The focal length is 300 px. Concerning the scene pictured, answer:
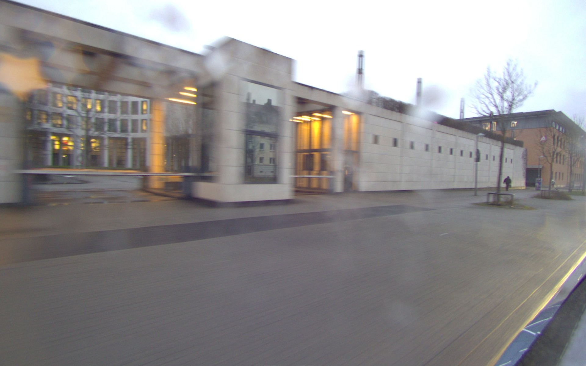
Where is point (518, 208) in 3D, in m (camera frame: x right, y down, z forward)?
(10.40, 1.28, 13.73)

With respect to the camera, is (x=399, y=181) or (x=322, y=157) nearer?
(x=322, y=157)

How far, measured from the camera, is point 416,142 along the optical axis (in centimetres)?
2321

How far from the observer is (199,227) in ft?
22.7

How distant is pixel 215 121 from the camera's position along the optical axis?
10393 millimetres

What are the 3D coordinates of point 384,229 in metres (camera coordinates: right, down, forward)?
(2.39, 1.19, 7.58)

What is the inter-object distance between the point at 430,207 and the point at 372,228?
6393 millimetres

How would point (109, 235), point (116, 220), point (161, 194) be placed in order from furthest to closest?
point (161, 194) → point (116, 220) → point (109, 235)

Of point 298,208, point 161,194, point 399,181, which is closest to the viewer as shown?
point 298,208

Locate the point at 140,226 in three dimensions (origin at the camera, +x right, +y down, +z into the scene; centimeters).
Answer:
(-331, 100, 674)

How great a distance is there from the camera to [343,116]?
17.6m

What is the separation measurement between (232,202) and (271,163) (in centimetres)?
220

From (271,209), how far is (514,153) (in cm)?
4251

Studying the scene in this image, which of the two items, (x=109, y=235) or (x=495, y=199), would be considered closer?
(x=109, y=235)

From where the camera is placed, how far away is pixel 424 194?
784 inches

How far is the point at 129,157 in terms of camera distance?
6259 cm

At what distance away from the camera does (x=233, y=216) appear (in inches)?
331

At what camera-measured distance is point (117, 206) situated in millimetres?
9251

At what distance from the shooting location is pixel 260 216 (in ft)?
28.1

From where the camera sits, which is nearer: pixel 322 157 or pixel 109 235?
pixel 109 235

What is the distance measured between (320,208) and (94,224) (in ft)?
22.5

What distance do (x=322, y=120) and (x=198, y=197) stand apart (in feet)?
40.6

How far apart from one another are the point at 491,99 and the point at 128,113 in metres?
53.4
